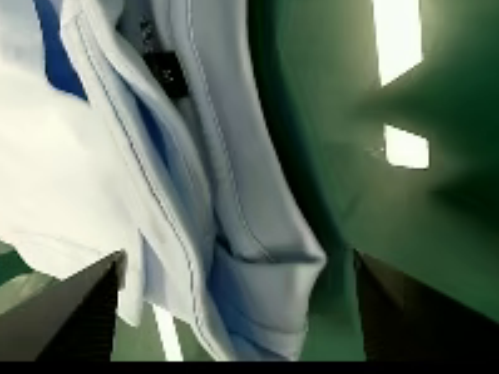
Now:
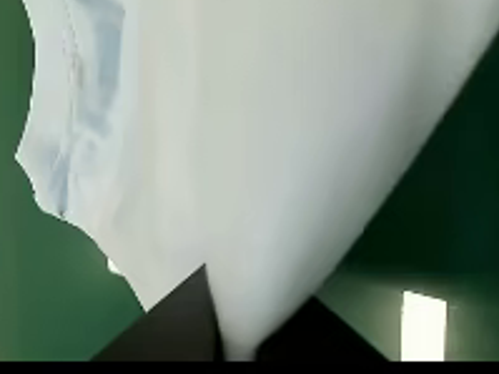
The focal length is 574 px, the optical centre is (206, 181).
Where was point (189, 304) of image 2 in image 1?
on the gripper
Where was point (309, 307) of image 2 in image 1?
on the gripper
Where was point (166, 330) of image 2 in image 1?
on the gripper
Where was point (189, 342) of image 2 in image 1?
on the gripper
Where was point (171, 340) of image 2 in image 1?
on the gripper
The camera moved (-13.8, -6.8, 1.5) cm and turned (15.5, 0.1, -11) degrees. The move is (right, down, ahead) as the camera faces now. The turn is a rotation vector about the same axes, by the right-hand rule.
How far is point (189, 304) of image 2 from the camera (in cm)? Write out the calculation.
Match in image 1: it moves with the camera, so can't triangulate
Depth by eye ≈ 12.8 cm
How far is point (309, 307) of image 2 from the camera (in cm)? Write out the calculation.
Match in image 1: it moves with the camera, so can't triangulate
Depth by eye ≈ 12.6 cm
